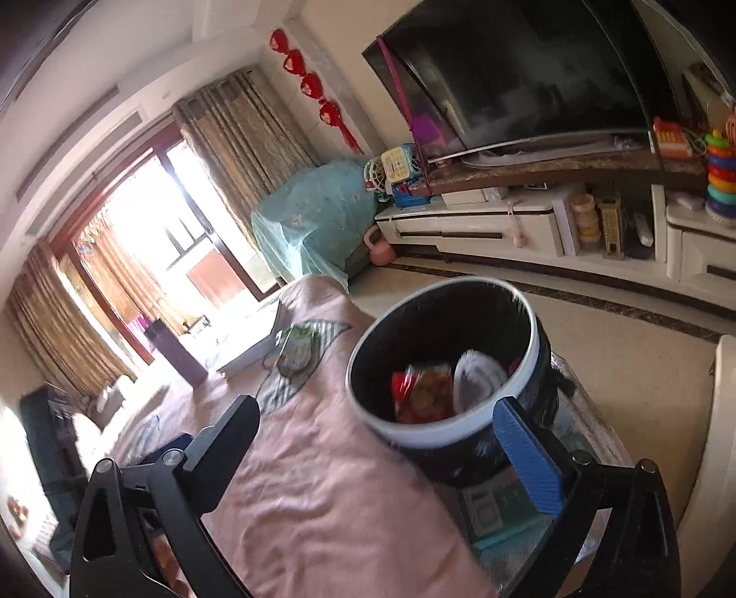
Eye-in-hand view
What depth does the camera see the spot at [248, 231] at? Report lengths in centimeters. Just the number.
223.4

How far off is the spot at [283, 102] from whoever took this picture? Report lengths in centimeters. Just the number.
207.2

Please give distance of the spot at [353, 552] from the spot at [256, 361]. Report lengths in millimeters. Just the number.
422

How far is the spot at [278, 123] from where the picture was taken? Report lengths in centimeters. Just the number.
212.5

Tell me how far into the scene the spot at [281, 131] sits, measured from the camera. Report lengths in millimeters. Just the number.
2163

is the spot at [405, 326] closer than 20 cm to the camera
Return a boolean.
false

